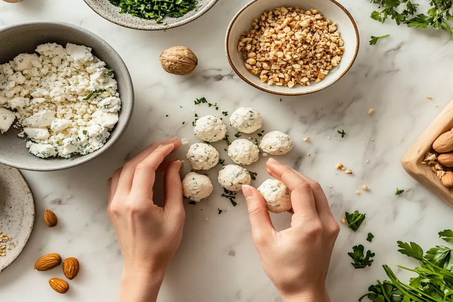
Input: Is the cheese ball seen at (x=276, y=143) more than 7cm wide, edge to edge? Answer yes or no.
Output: no
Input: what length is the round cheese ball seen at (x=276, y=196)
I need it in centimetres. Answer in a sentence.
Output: A ruler laid along the round cheese ball seen at (x=276, y=196) would read about 4cm.
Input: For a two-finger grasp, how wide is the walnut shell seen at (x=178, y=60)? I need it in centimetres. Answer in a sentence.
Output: The walnut shell seen at (x=178, y=60) is approximately 3cm in width.
